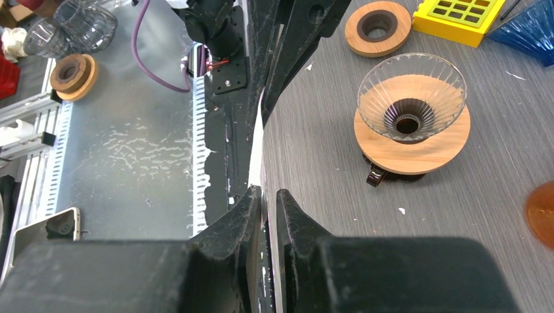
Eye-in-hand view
1. How far must the arm move sideways so the gripper is aligned with the blue ribbed cone at (526,32) (centimeters)? Count right as positive.
31.8
2. What forward distance along the gripper's axis separates the fingertips from the blue ribbed cone at (526,32) (centimeters)?
26.2
